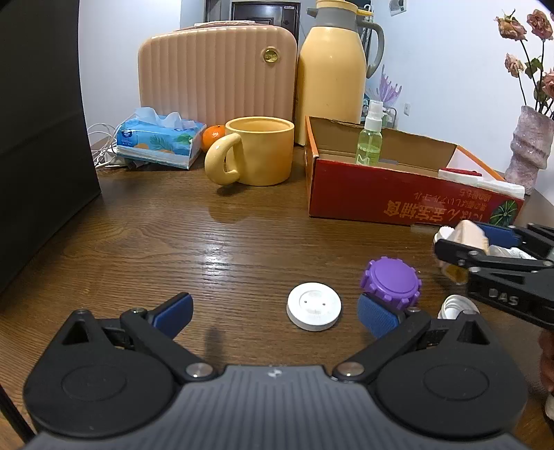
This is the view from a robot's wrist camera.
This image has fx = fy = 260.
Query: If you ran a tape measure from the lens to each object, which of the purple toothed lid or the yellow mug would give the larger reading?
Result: The yellow mug
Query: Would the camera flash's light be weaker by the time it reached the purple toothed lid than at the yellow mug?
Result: No
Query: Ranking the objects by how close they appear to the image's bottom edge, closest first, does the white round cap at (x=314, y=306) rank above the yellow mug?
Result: Yes
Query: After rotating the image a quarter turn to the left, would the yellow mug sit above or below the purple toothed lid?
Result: Below
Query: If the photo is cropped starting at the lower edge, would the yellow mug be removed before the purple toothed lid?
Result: No
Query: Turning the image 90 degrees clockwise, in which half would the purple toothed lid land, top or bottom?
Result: Bottom
